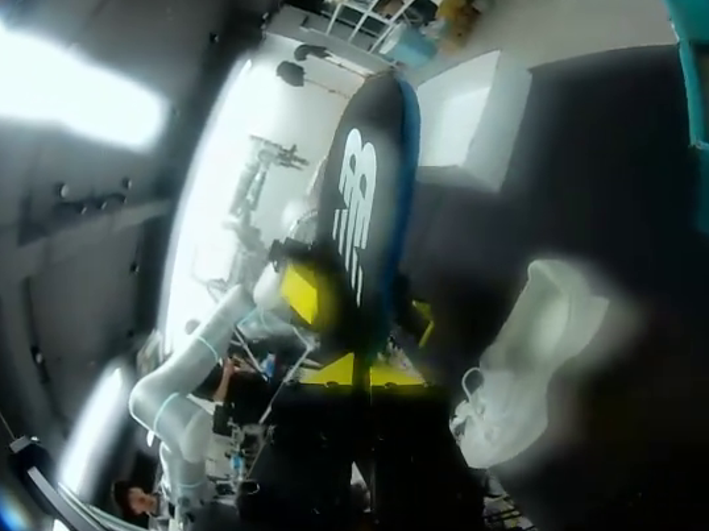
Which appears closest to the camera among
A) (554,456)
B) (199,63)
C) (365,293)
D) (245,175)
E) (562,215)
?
(365,293)

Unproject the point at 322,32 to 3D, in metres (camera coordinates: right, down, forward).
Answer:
(-0.620, -4.062, 3.589)

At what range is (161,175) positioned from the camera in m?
3.432

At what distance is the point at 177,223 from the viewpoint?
3864 millimetres

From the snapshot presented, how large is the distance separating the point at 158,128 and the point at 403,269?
4227 mm

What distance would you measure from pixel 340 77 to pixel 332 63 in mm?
296

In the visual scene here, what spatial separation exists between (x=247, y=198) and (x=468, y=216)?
1.343 m

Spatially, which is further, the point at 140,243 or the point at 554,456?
the point at 140,243

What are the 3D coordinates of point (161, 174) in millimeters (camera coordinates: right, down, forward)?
(-3030, -1369, 3412)

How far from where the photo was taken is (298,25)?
3458 millimetres

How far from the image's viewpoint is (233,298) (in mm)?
714

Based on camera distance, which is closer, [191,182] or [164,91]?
[164,91]

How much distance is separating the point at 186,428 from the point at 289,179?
4312 mm

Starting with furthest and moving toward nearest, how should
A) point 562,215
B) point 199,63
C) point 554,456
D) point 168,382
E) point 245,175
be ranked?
point 199,63
point 245,175
point 168,382
point 562,215
point 554,456

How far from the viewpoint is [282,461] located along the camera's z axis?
5.9 centimetres

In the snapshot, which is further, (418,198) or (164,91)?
(164,91)

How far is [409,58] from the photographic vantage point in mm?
3005

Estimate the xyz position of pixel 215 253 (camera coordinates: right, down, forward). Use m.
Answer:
(-1.043, -0.080, 1.907)

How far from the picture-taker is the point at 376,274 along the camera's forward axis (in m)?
0.096

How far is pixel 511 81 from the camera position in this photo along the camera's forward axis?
1.252 feet

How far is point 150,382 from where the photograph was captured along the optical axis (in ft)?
1.430

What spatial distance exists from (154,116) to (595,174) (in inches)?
175.52

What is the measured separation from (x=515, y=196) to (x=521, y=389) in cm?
32.1
